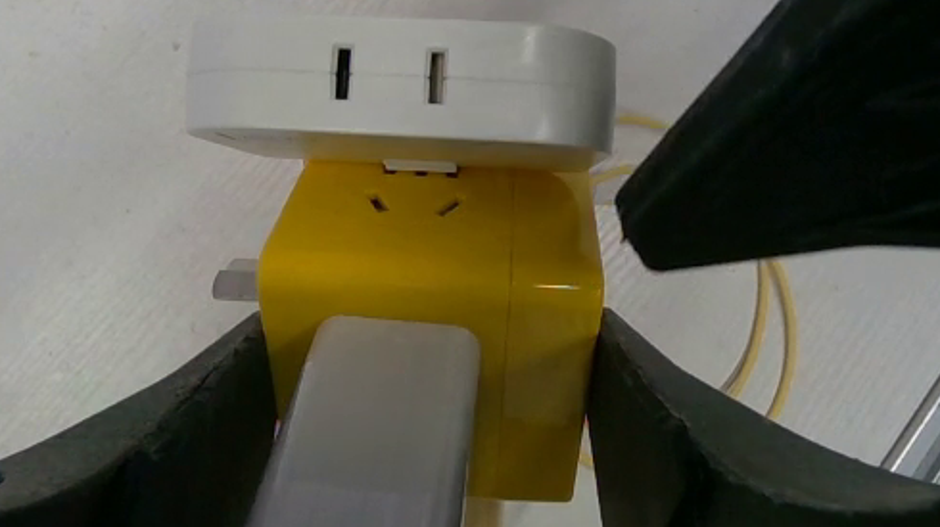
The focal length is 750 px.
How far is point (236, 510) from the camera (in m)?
0.115
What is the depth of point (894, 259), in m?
0.293
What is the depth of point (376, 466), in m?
0.097
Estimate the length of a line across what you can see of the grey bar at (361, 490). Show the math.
Real span ≈ 2.5 cm
Opposite edges: (265, 480), (461, 502)
Span in pixels = √((461 - 265)² + (502 - 480)²) = 197 px
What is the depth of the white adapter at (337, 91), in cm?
10.6
